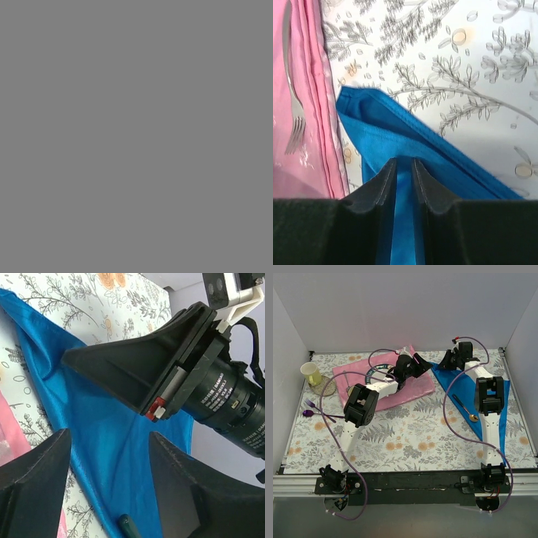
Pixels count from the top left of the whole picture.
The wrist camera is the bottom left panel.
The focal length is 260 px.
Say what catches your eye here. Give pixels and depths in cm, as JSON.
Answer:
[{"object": "napkin", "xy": [46, 369], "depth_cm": 20.9}]

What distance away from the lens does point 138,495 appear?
343 mm

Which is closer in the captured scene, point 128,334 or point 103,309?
point 103,309

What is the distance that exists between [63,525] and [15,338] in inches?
5.96

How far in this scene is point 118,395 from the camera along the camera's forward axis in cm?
21.7

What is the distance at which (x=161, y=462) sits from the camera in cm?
12.0

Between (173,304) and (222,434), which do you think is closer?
(222,434)

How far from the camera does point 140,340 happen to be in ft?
0.694

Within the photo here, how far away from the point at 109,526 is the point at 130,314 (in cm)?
28.0

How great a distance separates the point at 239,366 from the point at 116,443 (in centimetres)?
15.3

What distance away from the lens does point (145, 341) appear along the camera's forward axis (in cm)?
21.2

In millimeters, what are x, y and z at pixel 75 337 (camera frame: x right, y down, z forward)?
(-53, -63, 239)

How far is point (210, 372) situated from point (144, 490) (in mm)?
206

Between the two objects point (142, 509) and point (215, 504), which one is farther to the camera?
point (142, 509)

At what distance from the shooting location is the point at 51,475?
107 mm

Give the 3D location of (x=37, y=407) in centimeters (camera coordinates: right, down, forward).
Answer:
(-7.7, 0.1, 20.7)

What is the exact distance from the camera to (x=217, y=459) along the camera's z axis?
58.9cm

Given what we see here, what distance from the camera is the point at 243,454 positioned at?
56.7 cm
